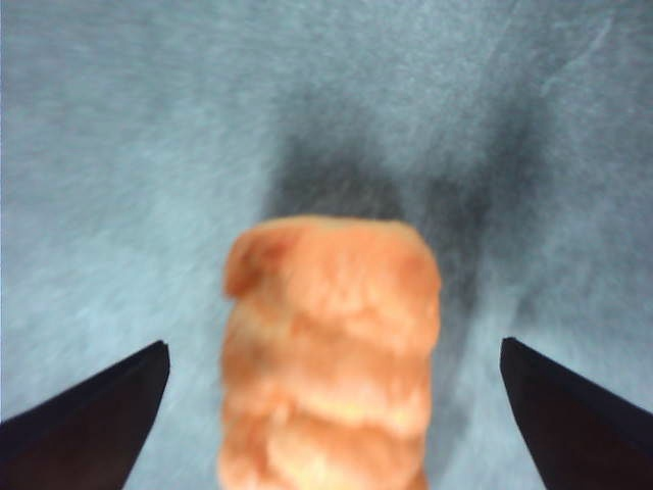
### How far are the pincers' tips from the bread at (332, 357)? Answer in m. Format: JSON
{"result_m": 0.024}

